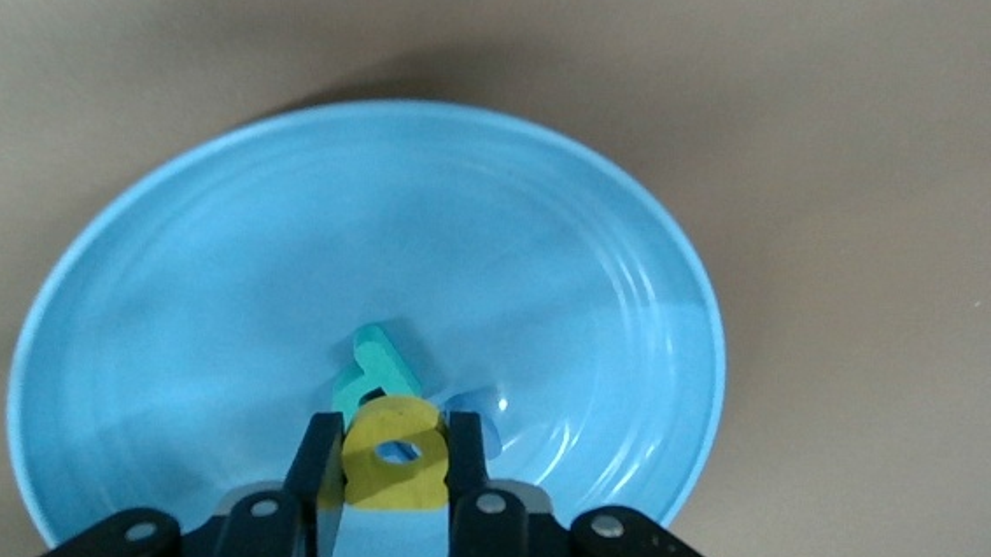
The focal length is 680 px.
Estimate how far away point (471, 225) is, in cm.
18.9
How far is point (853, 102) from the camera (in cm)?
20.3
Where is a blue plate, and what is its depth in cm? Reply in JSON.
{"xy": [533, 284], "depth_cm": 19.9}
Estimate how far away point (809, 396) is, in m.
0.243
